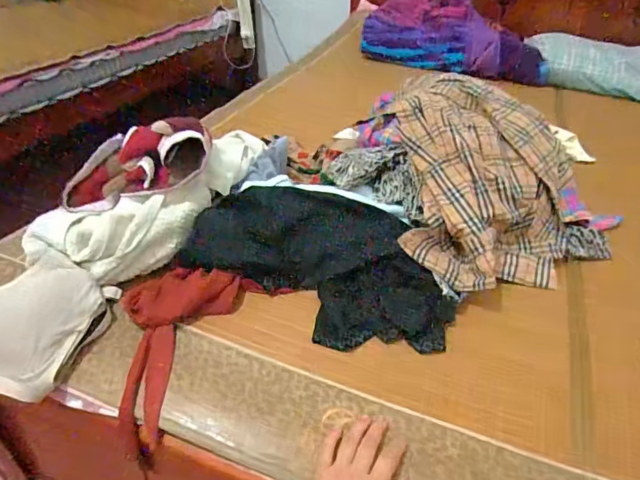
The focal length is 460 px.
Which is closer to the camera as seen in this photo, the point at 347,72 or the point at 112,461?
the point at 112,461

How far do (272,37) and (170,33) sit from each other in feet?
2.43

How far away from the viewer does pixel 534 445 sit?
1.779 ft

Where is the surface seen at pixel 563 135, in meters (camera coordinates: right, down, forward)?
(0.659, -0.283, 1.250)

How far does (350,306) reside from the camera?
2.209ft

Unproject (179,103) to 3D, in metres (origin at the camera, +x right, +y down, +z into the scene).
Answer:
(-0.637, -0.620, 2.113)

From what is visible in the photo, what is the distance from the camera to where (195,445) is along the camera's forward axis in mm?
548

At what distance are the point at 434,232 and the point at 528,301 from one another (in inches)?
7.13

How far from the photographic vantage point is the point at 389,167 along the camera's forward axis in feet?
2.74

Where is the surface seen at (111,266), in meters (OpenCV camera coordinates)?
(-0.296, 0.038, 0.662)

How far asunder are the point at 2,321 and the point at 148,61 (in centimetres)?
156.9

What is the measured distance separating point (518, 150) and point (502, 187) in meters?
0.10

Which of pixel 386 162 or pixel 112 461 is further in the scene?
pixel 112 461

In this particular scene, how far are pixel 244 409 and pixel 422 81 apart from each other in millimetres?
737

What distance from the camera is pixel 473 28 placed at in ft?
5.38

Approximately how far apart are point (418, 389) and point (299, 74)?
119.5 cm

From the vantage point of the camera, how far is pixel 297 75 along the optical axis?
1.50m

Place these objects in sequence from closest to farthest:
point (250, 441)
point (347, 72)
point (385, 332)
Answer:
point (250, 441)
point (385, 332)
point (347, 72)

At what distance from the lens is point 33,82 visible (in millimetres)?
1470

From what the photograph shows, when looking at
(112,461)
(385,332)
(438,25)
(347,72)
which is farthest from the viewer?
(438,25)

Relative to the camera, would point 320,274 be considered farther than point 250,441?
Yes

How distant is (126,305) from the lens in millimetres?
648

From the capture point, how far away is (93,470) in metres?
0.93
